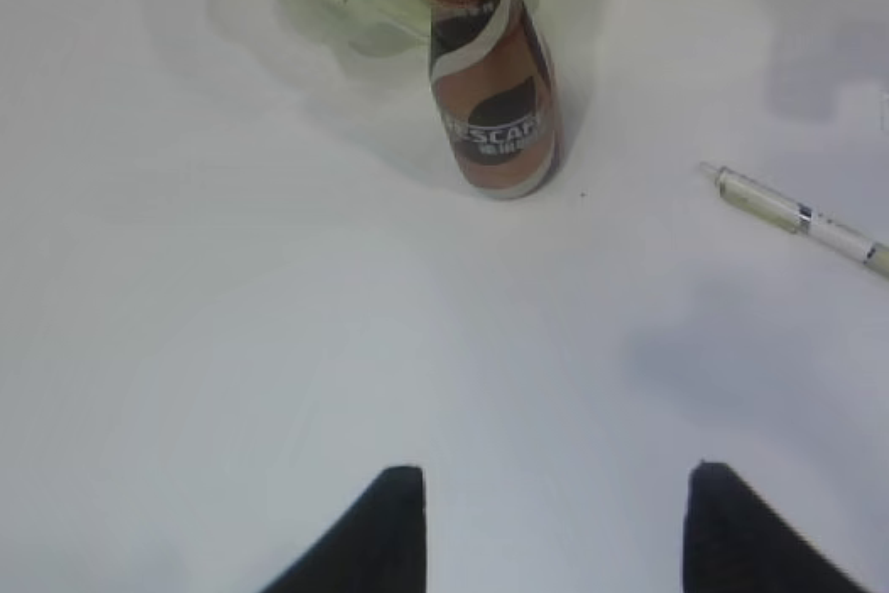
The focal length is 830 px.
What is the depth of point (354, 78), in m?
0.485
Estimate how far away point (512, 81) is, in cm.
36.1
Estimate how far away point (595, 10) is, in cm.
48.6
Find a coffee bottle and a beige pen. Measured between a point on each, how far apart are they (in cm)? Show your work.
Coffee bottle: pixel (490, 70), depth ~ 35.2 cm
Beige pen: pixel (749, 196), depth ~ 41.7 cm
Difference across the image ~ 13.4 cm
Depth difference = 41.7 - 35.2 = 6.5 cm
Total distance = sqrt(difference across the image**2 + depth difference**2) = sqrt(13.4**2 + 6.5**2) = 14.9 cm
